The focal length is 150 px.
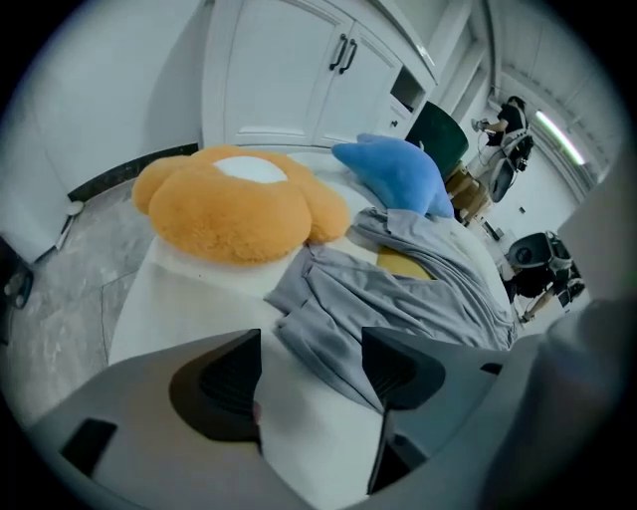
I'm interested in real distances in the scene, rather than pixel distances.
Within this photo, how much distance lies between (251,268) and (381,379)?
0.148 m

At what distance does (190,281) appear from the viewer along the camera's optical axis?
11.5 cm

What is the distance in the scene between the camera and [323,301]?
0.552ft

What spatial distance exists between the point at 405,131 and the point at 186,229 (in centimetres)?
104.9

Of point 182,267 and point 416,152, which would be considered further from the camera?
point 416,152

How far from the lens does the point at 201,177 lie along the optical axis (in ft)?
0.350

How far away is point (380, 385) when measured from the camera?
0.066 m

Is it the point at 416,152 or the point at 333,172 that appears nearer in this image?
the point at 416,152

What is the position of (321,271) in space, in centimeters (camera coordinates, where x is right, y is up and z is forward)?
(0.7, -1.8, 19.0)

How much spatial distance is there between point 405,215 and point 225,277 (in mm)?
301

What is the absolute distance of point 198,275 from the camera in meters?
0.124

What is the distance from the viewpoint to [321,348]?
0.385ft

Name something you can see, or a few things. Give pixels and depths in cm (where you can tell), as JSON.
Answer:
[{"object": "yellow cushion", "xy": [408, 264], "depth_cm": 20.7}, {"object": "orange plush", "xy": [234, 204], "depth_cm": 10.8}, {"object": "blue plush", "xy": [398, 169], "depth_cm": 27.2}, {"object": "shorts", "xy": [398, 300], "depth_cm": 17.5}, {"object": "gap showed bare white table", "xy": [170, 300]}]

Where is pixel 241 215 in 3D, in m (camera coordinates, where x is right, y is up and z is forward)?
(-0.059, 0.033, 0.110)

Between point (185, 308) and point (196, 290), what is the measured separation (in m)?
0.022

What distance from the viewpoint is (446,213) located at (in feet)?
1.114

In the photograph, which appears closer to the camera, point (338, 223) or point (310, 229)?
point (310, 229)

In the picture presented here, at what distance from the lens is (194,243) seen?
0.317 feet
